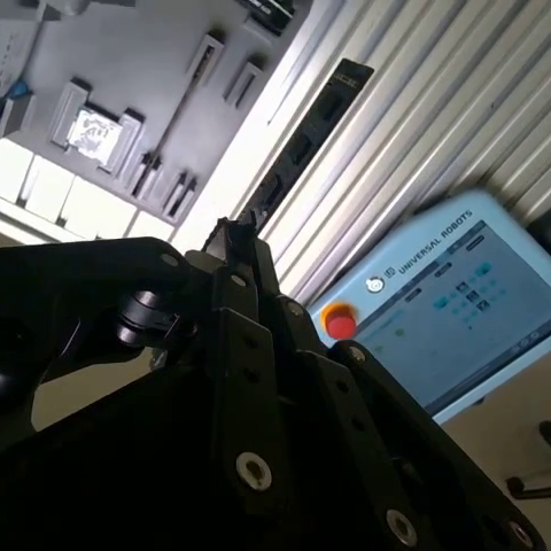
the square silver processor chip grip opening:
3.8 centimetres
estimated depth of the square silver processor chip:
37.2 centimetres
